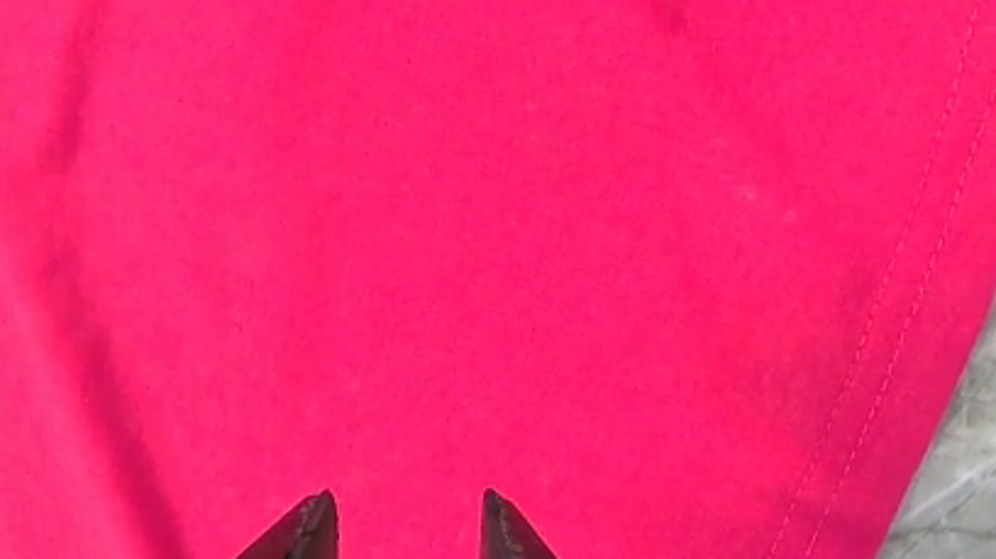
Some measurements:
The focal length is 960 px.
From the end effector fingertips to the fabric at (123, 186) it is 14.3 centimetres.
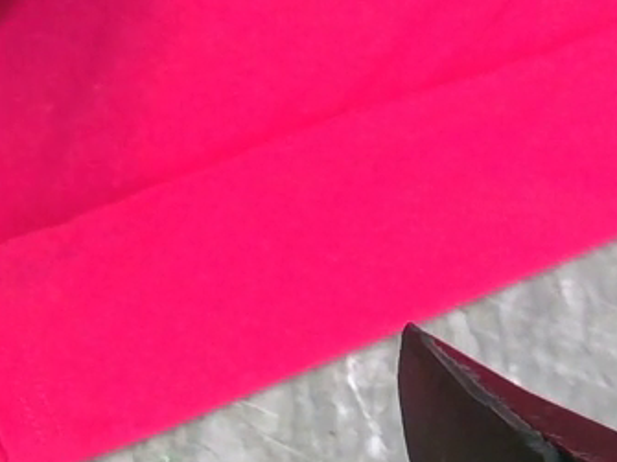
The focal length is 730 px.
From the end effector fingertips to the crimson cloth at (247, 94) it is 15.0 centimetres.
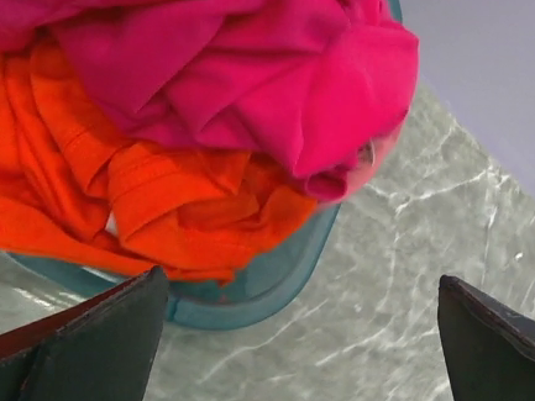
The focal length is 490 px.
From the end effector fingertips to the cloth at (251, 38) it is 12.2 centimetres.
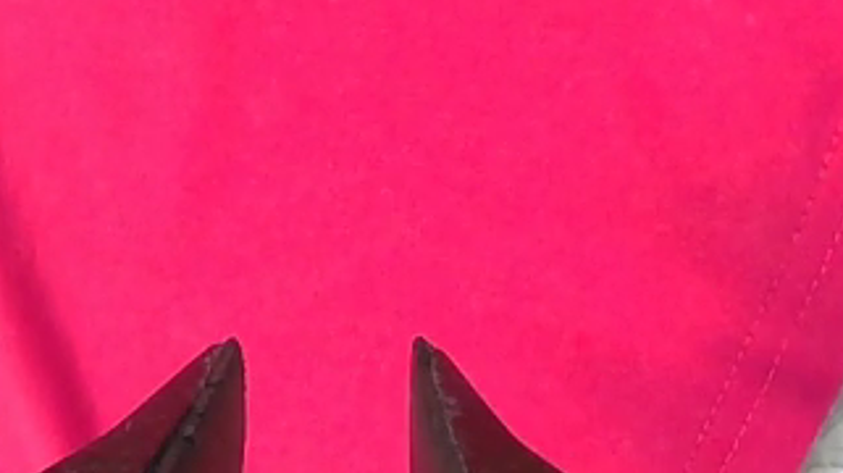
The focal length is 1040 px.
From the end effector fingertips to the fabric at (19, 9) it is 13.9 centimetres.
